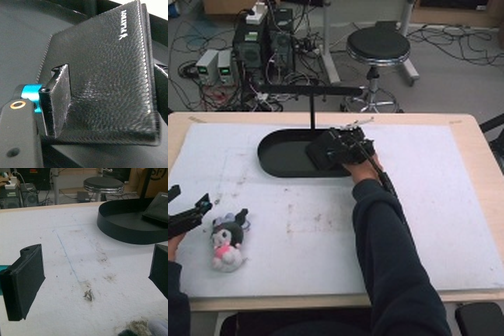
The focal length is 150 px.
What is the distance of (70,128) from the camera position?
93 millimetres

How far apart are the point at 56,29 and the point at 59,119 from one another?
0.129 meters

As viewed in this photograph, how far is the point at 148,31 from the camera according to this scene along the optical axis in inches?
4.48

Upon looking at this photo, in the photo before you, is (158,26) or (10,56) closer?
(158,26)

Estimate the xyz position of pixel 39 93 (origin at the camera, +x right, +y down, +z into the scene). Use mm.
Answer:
(-21, 4, 75)

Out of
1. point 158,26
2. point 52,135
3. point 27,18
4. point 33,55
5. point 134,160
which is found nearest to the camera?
point 52,135

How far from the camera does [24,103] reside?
7.2cm

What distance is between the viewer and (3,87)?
0.151 meters

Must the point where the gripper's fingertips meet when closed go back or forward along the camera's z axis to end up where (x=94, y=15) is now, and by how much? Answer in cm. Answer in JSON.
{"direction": "forward", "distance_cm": 5.8}

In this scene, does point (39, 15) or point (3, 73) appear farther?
point (39, 15)

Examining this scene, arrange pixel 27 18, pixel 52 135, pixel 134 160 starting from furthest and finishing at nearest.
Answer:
pixel 27 18
pixel 134 160
pixel 52 135

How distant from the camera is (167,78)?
0.077m

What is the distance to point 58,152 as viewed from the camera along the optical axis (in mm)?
115

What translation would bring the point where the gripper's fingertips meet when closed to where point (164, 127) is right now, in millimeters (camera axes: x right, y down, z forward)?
(46, 28, 6)

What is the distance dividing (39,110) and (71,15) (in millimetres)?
147

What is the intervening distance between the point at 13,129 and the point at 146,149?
0.316 feet

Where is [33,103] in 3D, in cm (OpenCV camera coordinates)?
(-2.4, 0.9, 7.4)

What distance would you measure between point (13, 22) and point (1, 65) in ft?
0.214

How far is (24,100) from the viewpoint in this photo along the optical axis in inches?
2.95

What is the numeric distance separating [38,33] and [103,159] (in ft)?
0.489

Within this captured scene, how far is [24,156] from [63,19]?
0.565ft

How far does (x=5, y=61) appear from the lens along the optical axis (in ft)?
0.546

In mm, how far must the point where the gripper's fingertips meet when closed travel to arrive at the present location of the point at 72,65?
38

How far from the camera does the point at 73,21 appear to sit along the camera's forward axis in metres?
0.185

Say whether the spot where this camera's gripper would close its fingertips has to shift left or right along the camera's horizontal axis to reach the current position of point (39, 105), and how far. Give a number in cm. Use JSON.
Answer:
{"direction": "left", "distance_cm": 4.1}

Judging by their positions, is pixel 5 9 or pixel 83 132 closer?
pixel 83 132

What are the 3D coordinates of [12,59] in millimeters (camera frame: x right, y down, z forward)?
(-74, -25, 167)
